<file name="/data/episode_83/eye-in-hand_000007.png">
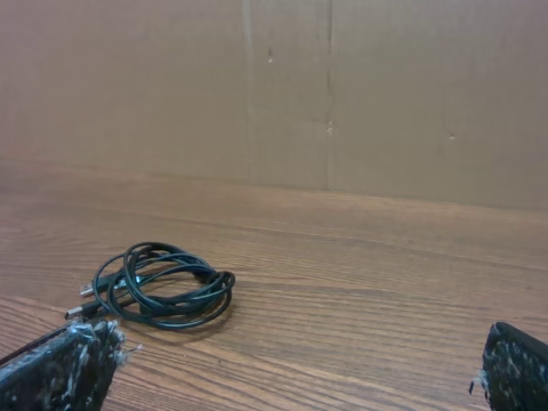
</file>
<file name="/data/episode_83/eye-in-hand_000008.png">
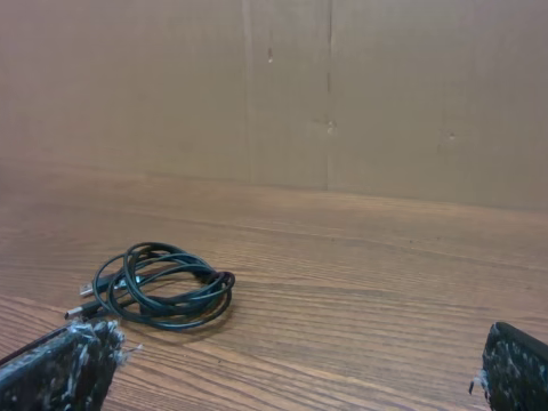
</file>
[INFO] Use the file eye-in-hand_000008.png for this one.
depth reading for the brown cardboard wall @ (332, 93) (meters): 0.580
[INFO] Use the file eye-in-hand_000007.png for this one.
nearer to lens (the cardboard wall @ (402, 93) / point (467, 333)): point (467, 333)
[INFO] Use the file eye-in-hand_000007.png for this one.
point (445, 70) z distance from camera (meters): 0.507
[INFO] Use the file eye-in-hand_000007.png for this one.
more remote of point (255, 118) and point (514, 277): point (255, 118)
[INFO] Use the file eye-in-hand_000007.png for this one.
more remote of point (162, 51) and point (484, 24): point (162, 51)
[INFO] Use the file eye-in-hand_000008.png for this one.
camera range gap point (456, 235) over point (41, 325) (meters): 0.099
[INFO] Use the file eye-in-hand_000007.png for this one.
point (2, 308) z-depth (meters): 0.414
